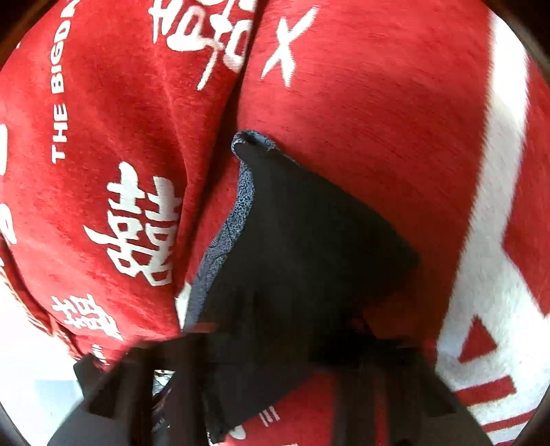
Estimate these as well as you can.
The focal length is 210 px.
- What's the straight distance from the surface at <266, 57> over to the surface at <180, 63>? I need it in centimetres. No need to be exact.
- 8 cm.
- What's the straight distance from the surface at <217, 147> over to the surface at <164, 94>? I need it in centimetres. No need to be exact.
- 9 cm.
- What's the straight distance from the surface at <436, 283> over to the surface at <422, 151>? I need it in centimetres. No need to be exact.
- 6 cm.
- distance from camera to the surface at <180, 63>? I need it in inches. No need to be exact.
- 5 in.
